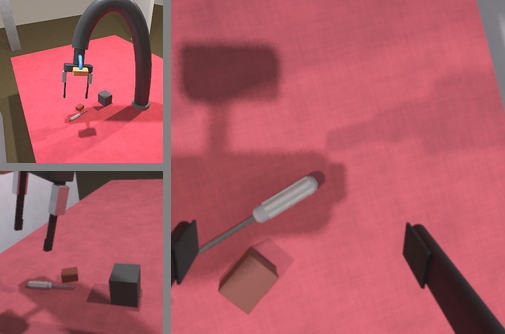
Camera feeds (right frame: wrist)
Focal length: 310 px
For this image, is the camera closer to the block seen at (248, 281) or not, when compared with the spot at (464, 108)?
yep
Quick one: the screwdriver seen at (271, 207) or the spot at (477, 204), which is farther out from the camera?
spot at (477, 204)
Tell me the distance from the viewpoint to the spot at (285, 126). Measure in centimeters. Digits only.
25.7
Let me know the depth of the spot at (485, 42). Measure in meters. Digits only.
0.316
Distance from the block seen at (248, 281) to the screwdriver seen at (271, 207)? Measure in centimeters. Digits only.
5.8
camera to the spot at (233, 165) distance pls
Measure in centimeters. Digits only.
24.4
